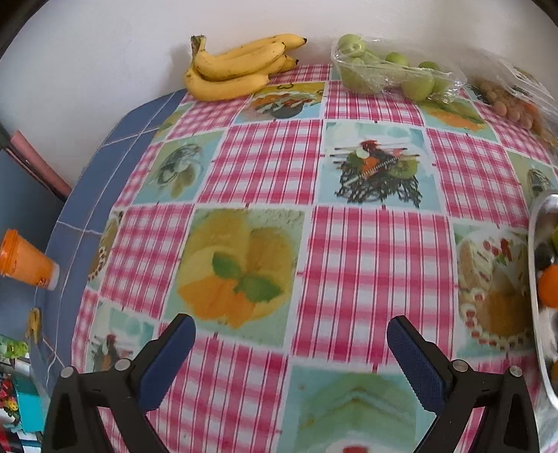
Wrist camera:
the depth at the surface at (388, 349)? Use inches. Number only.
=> 5.2
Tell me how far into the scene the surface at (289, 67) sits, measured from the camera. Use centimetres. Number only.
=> 34.3
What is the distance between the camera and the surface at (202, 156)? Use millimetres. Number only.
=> 276
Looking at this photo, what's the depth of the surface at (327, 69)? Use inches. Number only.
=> 13.2
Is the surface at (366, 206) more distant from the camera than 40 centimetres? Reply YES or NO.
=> NO
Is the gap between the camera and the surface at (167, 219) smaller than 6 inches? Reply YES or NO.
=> NO
